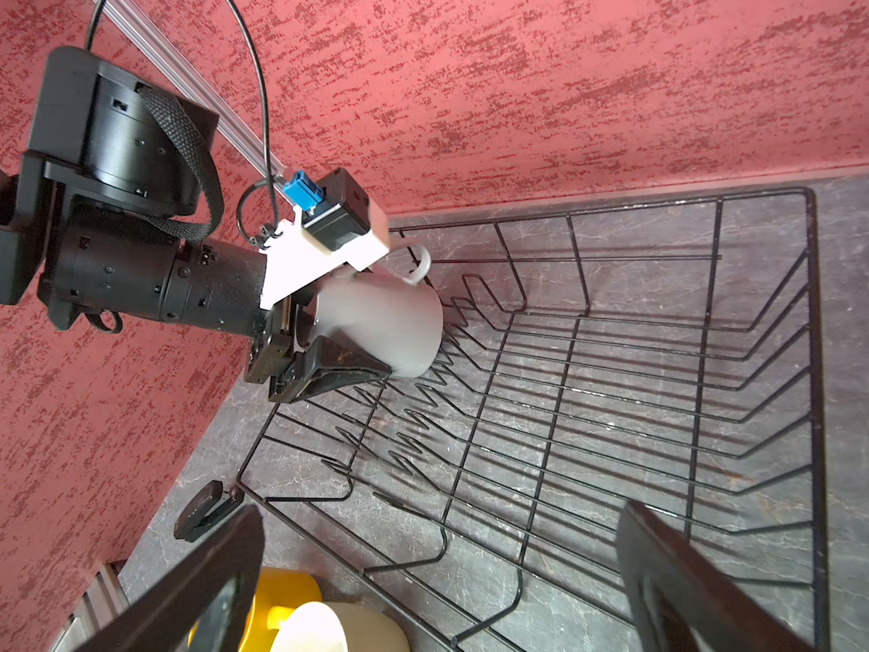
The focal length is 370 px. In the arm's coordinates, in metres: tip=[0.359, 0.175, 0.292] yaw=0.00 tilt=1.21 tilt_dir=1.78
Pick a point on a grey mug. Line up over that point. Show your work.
Grey mug: pixel (382, 321)
Spot straight below the gripper: (613, 606)
Error right in the picture ≈ -0.092 m
Error up in the picture ≈ 0.156 m
Picture right, in the arm's axes = (cos(yaw), sin(yaw)) = (cos(0.00), sin(0.00)) = (1.000, 0.000)
Picture up, in the arm's axes = (-sin(yaw), cos(yaw)) = (0.000, 1.000)
Move = error right × picture right + error up × picture up = -0.092 × (1.000, 0.000) + 0.156 × (0.000, 1.000) = (-0.092, 0.156) m
Target = tip + move = (0.359, 0.175) + (-0.092, 0.156) = (0.267, 0.331) m
Length of the move = √((-0.092)² + 0.156²) = 0.181 m
Lined up to begin with (within 0.02 m)? 0.181 ≥ 0.02, so no
